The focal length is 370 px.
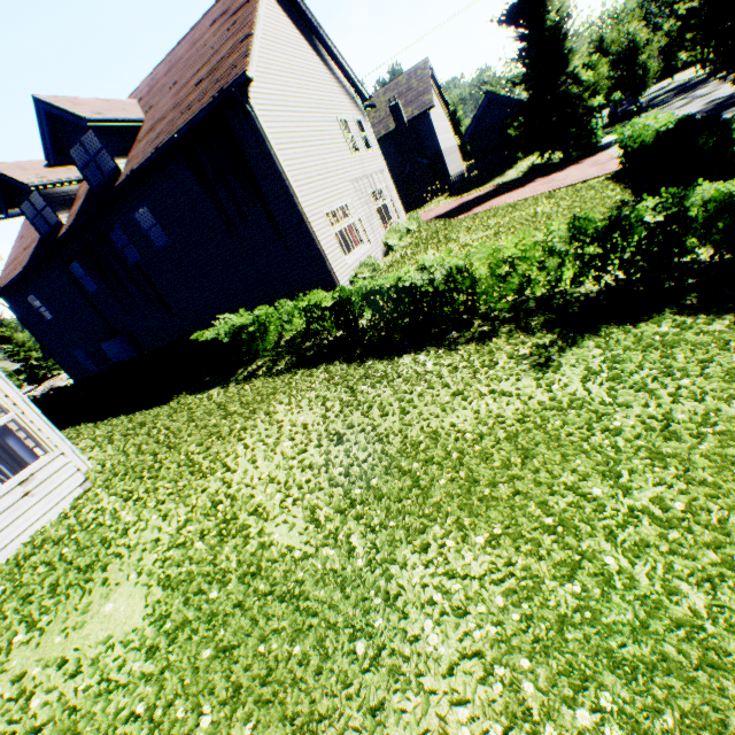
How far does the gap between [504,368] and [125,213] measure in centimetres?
1603

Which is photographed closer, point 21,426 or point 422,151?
point 21,426

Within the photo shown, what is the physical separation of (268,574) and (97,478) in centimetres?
574

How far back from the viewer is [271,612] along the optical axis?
371cm

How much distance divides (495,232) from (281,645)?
47.7 feet

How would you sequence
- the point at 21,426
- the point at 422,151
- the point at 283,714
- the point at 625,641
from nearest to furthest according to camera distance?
the point at 625,641 → the point at 283,714 → the point at 21,426 → the point at 422,151

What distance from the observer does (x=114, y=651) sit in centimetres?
404

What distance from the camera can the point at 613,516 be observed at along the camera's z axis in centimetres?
350

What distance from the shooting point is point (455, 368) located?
6711 mm

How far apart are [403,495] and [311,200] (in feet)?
37.2

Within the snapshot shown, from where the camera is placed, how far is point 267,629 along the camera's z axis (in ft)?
11.9

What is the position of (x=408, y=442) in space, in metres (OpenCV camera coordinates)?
(0.60, 1.10, 5.37)

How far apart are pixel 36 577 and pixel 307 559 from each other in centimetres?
470

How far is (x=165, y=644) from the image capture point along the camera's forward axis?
3850mm

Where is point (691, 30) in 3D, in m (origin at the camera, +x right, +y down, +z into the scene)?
(9.81, -10.20, 11.12)

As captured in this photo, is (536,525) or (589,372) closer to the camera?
(536,525)

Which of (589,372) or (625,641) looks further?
(589,372)

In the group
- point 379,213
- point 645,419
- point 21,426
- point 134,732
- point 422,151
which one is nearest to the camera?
point 134,732

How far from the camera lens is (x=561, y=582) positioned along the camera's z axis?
3.12 m

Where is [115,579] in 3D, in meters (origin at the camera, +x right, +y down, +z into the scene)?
(-3.46, 2.91, 5.04)

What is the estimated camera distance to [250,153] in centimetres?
1183

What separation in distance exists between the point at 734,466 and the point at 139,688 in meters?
6.16

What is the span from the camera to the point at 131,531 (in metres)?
5.92
